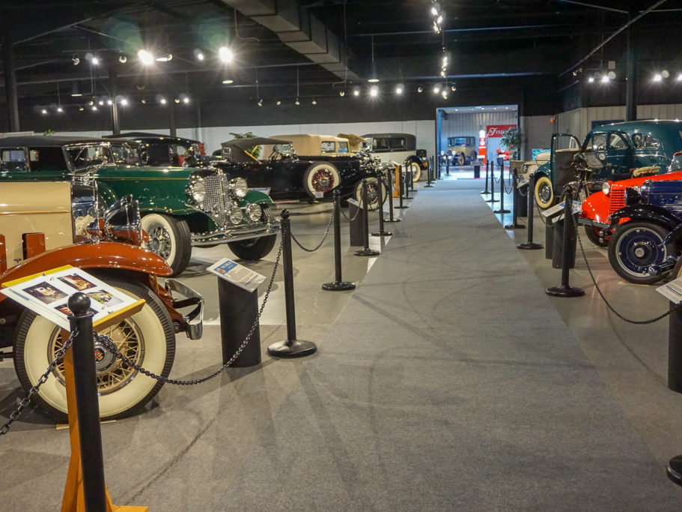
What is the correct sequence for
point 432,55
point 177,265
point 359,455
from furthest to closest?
point 432,55, point 177,265, point 359,455

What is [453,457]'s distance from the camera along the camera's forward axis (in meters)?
3.17

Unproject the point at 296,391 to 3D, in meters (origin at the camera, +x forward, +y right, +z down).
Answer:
(4.17, -0.28, 0.85)

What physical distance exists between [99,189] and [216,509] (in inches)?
247

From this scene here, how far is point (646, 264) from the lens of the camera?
7152 mm

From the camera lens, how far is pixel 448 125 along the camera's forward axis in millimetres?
43933

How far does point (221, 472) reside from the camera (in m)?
3.11

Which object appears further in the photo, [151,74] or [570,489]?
[151,74]

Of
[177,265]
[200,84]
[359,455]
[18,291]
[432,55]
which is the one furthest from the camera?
[200,84]

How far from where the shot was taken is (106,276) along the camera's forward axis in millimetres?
3857

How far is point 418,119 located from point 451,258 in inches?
1017

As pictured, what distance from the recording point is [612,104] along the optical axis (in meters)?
26.3

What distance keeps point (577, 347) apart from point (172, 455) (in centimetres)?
308

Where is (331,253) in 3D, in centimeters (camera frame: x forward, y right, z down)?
(1006, -15, -5)

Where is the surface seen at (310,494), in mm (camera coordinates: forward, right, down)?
(2874, -133, 1030)

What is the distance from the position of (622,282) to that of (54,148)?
7280 mm

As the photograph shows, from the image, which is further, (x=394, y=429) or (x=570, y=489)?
(x=394, y=429)

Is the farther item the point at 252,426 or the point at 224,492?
the point at 252,426

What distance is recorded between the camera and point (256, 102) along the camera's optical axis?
34607 millimetres

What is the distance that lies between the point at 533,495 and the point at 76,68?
29603mm

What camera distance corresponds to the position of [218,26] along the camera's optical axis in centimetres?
1985

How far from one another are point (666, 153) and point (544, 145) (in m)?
21.2

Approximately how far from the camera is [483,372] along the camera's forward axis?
14.5 ft
